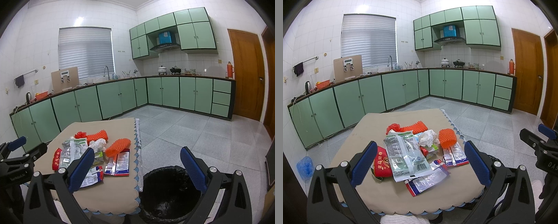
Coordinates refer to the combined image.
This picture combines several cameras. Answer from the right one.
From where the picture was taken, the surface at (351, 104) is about 140.8 centimeters away.
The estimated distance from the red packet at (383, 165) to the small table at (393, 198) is 10.0 centimeters.
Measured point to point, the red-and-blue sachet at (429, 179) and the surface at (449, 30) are 294.5 centimeters apart.
